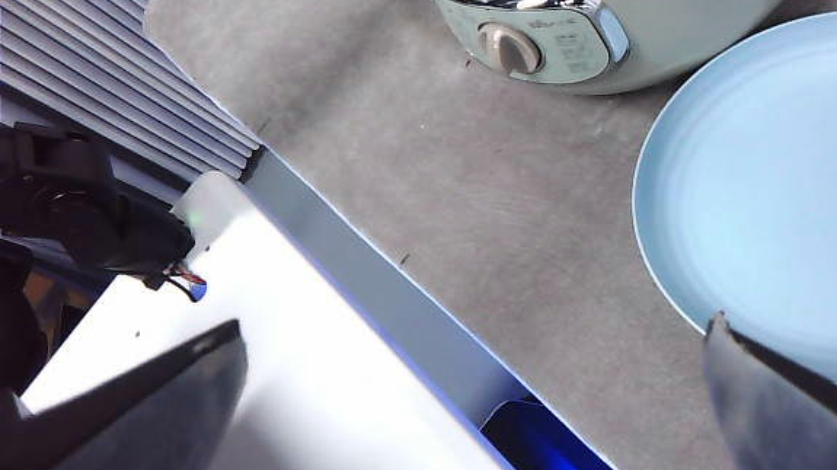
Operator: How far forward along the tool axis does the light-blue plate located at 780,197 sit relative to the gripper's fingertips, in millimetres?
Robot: 214 millimetres
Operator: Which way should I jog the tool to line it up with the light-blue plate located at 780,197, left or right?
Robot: Right
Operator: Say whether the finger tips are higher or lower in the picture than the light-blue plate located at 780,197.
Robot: Lower
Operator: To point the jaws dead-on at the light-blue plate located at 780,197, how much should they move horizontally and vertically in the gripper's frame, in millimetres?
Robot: 162 millimetres right and 48 millimetres down
